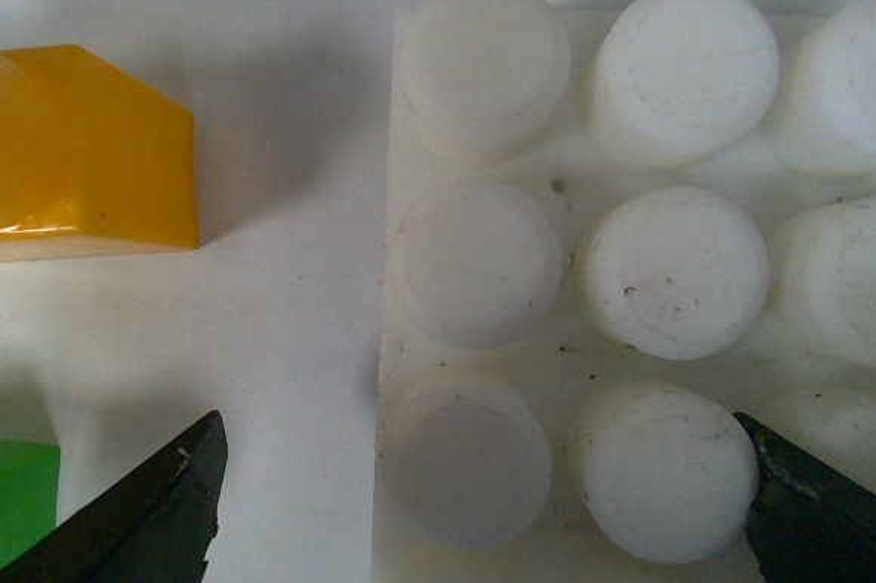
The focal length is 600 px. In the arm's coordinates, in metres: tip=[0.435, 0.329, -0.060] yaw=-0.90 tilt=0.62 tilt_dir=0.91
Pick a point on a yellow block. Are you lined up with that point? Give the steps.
Yellow block: pixel (59, 157)
Going straight down, the gripper lands at: (458, 427)
Gap right in the image ~ -0.061 m
Gap up in the image ~ 0.042 m
Image right, in the arm's axes = (cos(yaw), sin(yaw)) = (cos(-0.90), sin(-0.90)) = (0.622, -0.783)
Image up, in the arm's axes = (-sin(yaw), cos(yaw)) = (0.783, 0.622)
Move = gap right * image right + gap up * image up = -0.061 * (0.622, -0.783) + 0.042 * (0.783, 0.622) = (-0.005, 0.074) m
Goal = tip + move = (0.435, 0.329) + (-0.005, 0.074) = (0.430, 0.403) m
Length of the move = sqrt((-0.005)**2 + 0.074**2) = 0.074 m
Lined up (within 0.02 m)? 0.074 >= 0.02, so no
